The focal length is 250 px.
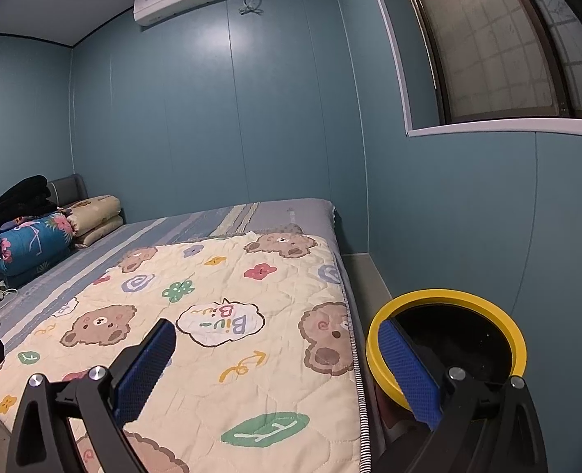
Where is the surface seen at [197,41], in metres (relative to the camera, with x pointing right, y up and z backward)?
(-0.706, 1.569, -1.457)

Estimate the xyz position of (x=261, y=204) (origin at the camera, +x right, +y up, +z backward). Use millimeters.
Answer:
(-207, 221, -1747)

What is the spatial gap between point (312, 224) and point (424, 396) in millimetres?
1097

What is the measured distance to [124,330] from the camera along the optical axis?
0.46m

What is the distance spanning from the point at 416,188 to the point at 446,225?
265mm

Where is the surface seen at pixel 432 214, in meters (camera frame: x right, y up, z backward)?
(0.497, 0.081, -0.789)

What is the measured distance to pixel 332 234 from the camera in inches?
43.21

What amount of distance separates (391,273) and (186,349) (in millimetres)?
1194

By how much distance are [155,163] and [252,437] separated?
2.08 meters

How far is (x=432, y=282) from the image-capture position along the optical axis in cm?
80.4

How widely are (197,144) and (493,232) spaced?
6.172 feet

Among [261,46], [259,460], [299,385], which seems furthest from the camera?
[261,46]

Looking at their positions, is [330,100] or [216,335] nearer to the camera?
[216,335]

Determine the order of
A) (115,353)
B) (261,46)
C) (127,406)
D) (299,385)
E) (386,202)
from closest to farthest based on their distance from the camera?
(127,406)
(299,385)
(115,353)
(386,202)
(261,46)

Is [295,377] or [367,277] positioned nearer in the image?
[295,377]

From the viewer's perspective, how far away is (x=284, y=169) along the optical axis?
1774 millimetres

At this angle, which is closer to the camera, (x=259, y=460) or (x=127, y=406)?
(x=127, y=406)

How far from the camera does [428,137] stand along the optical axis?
718mm

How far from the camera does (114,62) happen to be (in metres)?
1.48

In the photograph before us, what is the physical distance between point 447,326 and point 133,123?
2380 mm

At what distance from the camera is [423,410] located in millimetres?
67

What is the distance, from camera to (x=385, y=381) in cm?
26.0

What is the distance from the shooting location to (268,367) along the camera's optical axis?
34.4 cm
